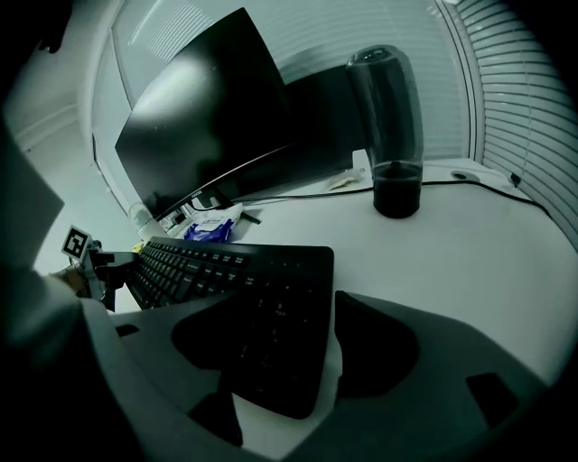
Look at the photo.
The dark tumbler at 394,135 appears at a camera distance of 10.8 cm.
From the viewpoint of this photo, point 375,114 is 10.6 cm away.
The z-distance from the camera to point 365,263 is 13.8 cm.
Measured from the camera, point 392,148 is 11.8 cm away.
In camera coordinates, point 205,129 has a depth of 23.3 cm.
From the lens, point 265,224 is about 27.9 cm away.
